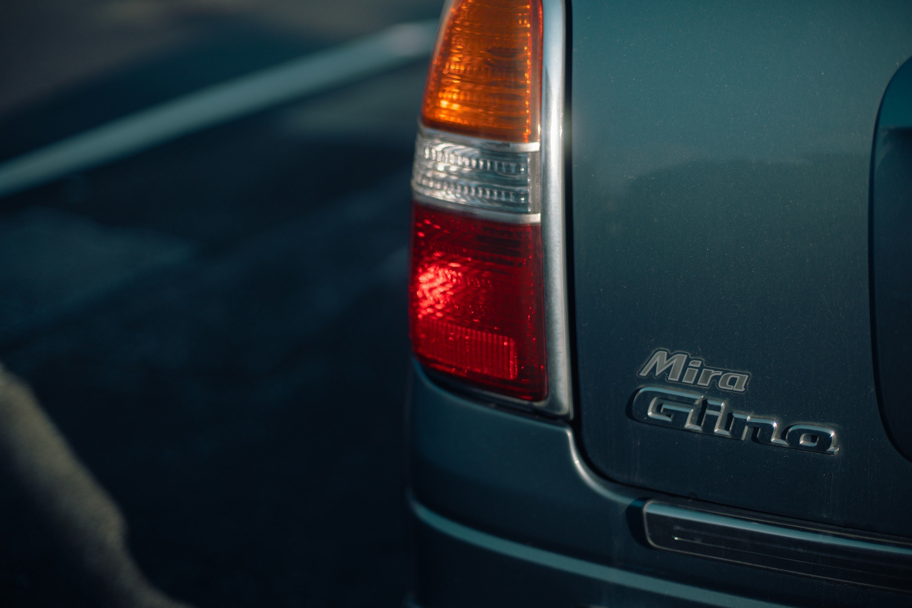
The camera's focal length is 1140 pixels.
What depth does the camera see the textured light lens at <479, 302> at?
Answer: 0.816 m
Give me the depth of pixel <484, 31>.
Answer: 0.790 m
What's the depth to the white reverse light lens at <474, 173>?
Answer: 0.791 m
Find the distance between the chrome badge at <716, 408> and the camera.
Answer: 0.771 m
